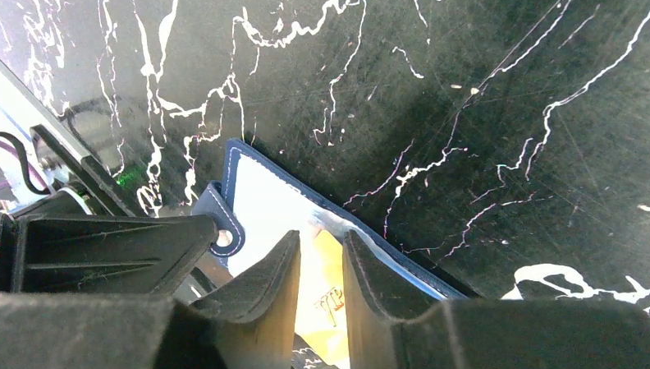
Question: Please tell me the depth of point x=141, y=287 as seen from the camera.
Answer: That's 15.6 centimetres.

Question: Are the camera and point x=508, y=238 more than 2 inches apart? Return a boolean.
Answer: True

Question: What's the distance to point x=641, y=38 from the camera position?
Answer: Point x=641, y=38 sits about 8.0 centimetres away.

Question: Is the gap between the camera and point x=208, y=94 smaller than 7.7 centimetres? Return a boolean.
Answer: False

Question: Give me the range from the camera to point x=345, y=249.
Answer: Estimated at 13.7 centimetres.

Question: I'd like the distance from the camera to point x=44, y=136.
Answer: Roughly 34.2 centimetres.

